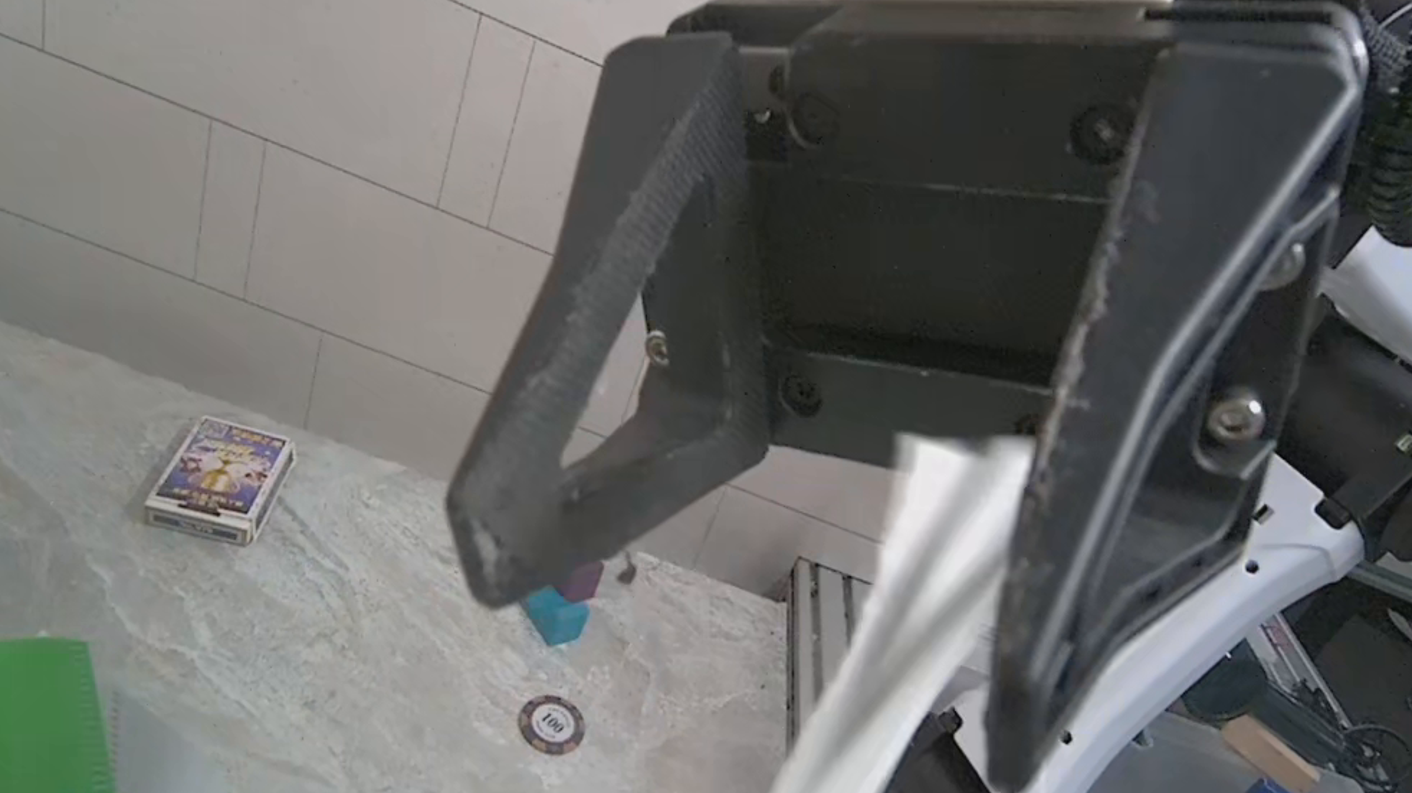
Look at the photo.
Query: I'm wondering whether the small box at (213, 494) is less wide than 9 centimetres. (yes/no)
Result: yes
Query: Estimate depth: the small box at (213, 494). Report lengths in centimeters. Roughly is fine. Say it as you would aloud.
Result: sixty centimetres
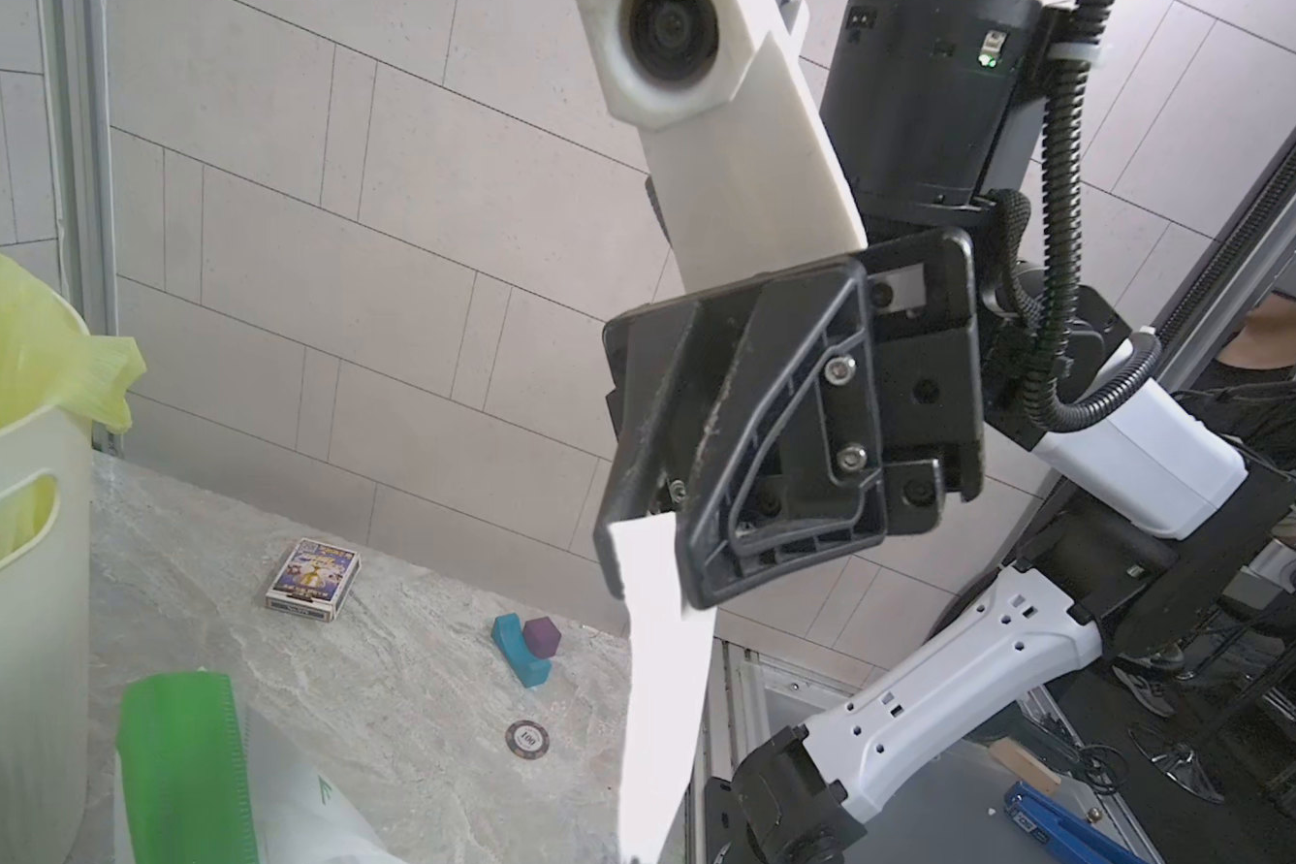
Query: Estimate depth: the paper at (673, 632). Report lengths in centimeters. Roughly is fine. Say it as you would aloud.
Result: twelve centimetres
